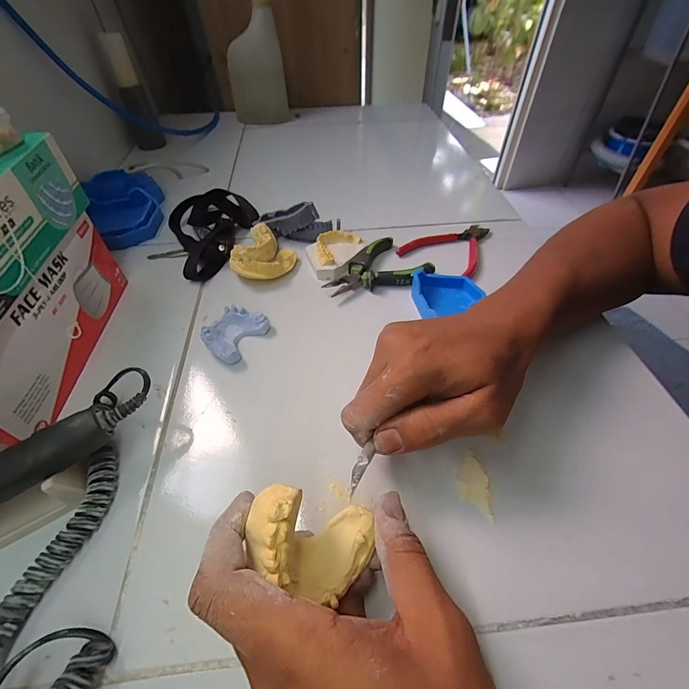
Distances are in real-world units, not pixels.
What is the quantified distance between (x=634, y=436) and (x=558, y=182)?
232.0 centimetres

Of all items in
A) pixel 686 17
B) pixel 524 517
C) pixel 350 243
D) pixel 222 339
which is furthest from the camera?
pixel 686 17

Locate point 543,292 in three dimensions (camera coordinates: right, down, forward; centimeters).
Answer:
(14.9, -3.9, 26.4)

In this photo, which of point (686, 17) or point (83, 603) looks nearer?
point (83, 603)

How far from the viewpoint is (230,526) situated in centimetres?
16.5

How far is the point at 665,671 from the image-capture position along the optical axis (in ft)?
0.583

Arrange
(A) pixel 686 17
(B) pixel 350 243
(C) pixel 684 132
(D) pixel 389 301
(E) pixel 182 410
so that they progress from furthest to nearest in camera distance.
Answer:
(C) pixel 684 132 → (A) pixel 686 17 → (B) pixel 350 243 → (D) pixel 389 301 → (E) pixel 182 410

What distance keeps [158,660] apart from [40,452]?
13.5cm

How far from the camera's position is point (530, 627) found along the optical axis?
19.1 centimetres

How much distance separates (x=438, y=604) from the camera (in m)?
0.150

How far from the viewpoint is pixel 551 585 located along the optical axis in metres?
0.203

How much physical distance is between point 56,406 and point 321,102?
31.91 inches

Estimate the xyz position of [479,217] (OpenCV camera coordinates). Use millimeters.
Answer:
(895, -837, 2326)

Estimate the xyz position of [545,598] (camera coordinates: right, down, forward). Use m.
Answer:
(0.114, 0.144, 0.200)

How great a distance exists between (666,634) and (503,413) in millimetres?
139

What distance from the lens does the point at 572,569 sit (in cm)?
20.8

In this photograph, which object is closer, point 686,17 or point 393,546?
point 393,546

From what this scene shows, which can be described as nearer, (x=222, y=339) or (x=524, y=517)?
(x=524, y=517)

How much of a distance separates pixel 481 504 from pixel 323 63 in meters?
0.829

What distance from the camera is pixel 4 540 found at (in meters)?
0.219

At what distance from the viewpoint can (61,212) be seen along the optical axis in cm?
28.8

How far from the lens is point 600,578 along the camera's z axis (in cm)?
20.5

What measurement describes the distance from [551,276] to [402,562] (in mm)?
238
